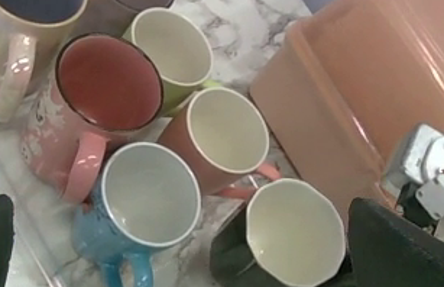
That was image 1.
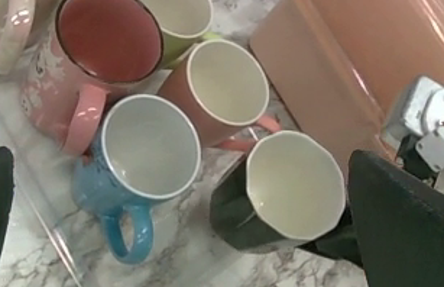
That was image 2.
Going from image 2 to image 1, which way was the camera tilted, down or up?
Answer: up
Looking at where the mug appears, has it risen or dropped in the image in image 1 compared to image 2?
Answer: dropped
